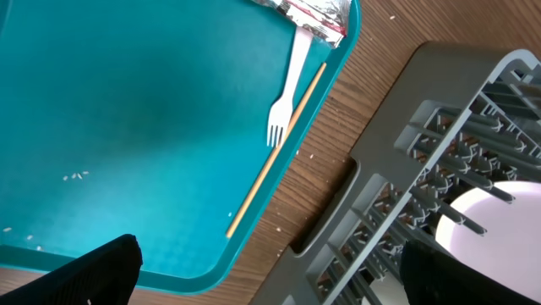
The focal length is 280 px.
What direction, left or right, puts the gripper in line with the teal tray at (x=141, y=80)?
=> left
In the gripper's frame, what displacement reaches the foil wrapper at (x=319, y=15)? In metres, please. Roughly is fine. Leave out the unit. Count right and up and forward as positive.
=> [+0.04, +0.07, +0.21]
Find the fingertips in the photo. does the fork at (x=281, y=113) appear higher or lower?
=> higher
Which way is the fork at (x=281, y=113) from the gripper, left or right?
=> right
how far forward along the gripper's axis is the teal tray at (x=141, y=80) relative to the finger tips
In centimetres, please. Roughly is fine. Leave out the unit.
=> 20
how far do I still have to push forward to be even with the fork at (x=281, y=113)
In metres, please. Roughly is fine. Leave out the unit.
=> 0.22
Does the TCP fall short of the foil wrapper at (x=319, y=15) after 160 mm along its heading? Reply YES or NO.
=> YES
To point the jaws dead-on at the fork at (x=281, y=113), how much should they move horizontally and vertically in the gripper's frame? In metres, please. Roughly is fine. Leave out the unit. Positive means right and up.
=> [+0.01, -0.02]
